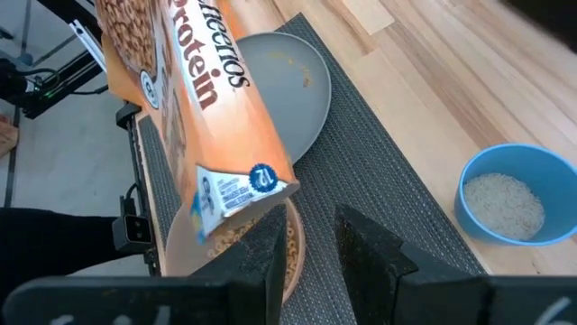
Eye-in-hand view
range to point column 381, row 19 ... 44 centimetres.
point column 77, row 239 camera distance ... 65 centimetres.
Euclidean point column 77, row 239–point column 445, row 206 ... 73 centimetres.
